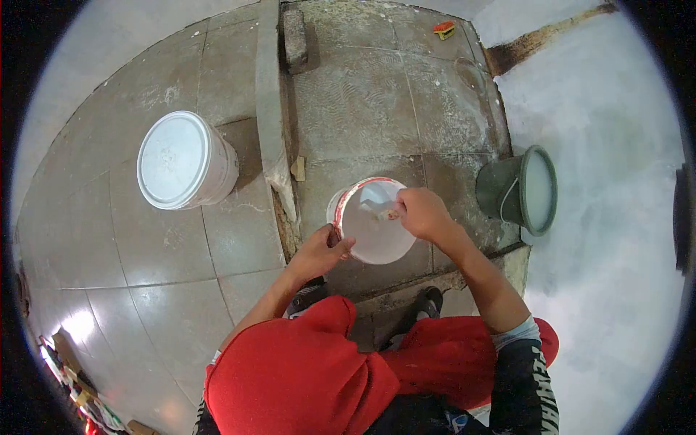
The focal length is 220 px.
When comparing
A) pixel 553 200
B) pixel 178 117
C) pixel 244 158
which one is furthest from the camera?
pixel 553 200

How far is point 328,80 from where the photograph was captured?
1.853 feet

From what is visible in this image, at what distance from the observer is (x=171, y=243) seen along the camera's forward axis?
0.46 meters

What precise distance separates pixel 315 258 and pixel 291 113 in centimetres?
41.1

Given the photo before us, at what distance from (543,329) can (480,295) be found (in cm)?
20.9

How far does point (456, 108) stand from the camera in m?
0.68

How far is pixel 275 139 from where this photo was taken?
0.47 metres

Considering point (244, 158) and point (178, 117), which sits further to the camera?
point (244, 158)

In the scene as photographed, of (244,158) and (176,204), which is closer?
(176,204)

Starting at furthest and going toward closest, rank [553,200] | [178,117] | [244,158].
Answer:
[553,200]
[244,158]
[178,117]

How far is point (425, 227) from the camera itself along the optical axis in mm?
345

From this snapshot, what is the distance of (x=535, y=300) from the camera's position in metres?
0.68

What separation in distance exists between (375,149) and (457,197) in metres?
0.33

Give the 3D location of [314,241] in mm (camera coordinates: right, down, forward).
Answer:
(-67, 40, 396)

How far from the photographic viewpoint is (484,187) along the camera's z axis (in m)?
0.73

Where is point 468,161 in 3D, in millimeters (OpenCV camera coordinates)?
(421, -211, 706)

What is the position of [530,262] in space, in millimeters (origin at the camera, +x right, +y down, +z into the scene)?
(781, 186, 725)

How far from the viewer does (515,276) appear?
73.8cm

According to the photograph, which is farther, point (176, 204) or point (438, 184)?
point (438, 184)

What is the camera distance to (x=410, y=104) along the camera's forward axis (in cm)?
63.9

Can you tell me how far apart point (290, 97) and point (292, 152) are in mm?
166

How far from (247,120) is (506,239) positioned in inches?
40.53

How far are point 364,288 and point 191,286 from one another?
50.9 centimetres
